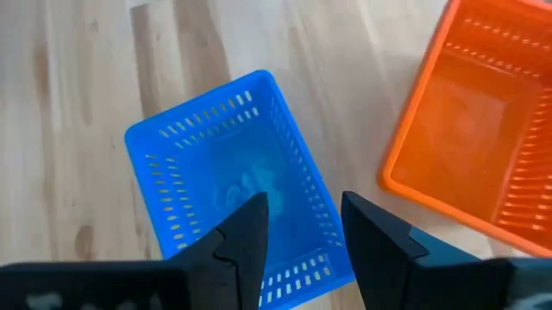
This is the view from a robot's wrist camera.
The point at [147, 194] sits 182mm from the camera.
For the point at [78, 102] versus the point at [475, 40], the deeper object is the point at [78, 102].
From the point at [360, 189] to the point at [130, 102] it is 220mm.
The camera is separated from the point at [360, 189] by 233mm.
